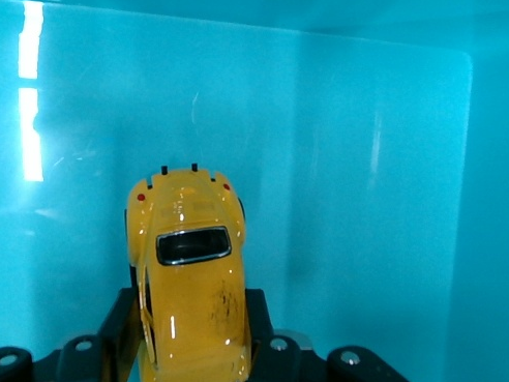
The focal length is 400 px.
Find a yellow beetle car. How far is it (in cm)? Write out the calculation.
Position in the image: (184, 215)
Endpoints: (137, 287), (244, 280)
Apparent size = sqrt((244 - 137)^2 + (287 - 280)^2) = 107 px
True size ≈ 3.8 cm
Distance from the camera = focal length * true size / apparent size = 400 * 3.8 / 107 = 14.2 cm
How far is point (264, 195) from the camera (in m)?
0.200
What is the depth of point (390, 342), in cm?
22.8
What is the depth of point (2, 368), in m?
0.105
